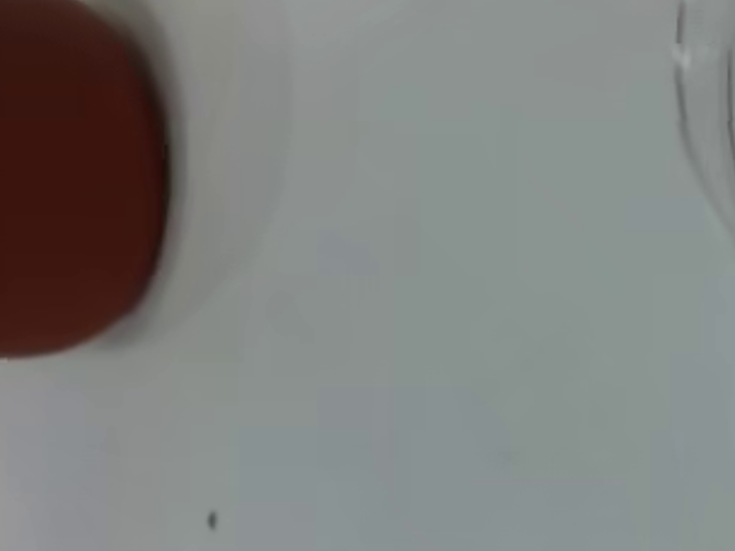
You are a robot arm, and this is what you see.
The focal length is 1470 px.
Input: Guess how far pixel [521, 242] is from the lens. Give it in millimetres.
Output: Somewhere near 255 millimetres.
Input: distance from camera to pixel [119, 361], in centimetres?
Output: About 38.4 centimetres.
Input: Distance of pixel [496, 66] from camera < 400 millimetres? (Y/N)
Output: Y
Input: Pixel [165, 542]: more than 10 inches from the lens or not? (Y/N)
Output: Y
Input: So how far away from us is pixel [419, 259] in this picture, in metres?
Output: About 0.280 metres.
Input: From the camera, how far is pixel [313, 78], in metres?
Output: Close to 0.310 metres.
